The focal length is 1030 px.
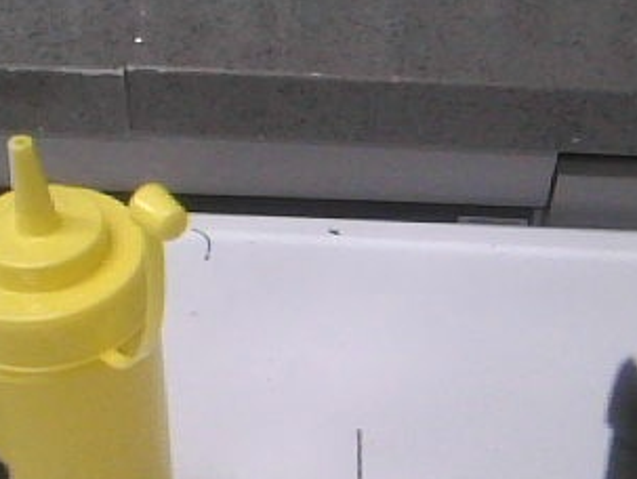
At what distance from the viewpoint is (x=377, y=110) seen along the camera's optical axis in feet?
1.688

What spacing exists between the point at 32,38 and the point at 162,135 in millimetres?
83

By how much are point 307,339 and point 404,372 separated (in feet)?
0.160

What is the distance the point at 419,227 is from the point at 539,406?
13.0 centimetres

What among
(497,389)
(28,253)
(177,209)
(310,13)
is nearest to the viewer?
(177,209)

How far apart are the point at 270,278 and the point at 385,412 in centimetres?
10.1

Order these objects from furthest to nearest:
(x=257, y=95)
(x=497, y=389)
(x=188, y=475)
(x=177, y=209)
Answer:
1. (x=257, y=95)
2. (x=497, y=389)
3. (x=188, y=475)
4. (x=177, y=209)

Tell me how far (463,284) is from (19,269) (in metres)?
0.298

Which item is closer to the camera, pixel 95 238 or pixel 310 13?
pixel 95 238

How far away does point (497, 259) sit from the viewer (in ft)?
1.797

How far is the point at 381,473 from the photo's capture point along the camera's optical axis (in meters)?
0.441

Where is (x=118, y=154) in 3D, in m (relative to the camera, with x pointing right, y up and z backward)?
(-0.106, 0.045, -0.545)

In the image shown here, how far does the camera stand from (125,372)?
11.80 inches

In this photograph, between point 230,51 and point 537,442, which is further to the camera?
point 230,51

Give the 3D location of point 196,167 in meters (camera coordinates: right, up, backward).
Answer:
(-0.066, 0.039, -0.555)

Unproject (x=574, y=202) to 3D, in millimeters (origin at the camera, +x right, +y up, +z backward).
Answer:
(139, 20, -567)

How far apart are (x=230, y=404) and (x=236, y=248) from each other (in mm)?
106

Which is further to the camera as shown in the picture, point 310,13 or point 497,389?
point 310,13

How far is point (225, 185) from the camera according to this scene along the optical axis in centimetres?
56.4

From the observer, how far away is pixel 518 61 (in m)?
0.522

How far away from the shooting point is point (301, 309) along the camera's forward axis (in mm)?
513

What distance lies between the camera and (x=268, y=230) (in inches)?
21.95

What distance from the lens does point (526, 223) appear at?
1.886ft
